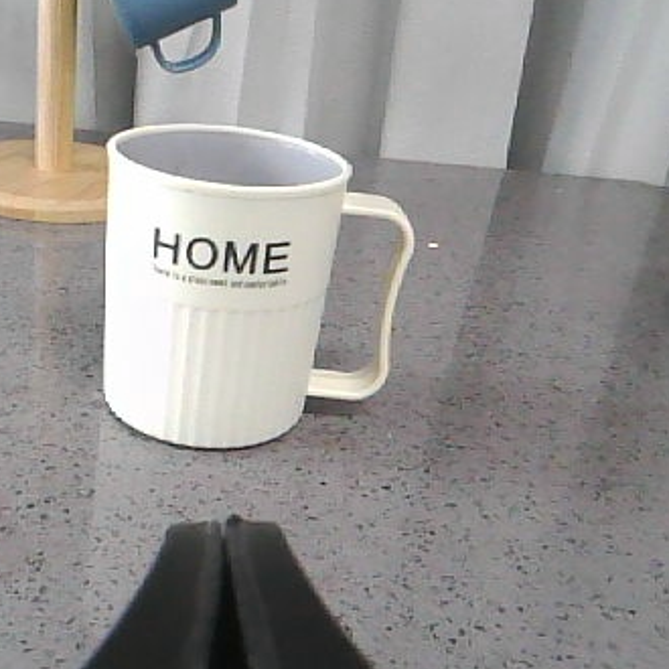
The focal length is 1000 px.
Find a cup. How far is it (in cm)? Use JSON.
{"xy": [224, 286], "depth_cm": 32.0}
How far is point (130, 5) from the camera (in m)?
0.53
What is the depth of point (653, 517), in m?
0.34
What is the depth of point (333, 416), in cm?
38.2
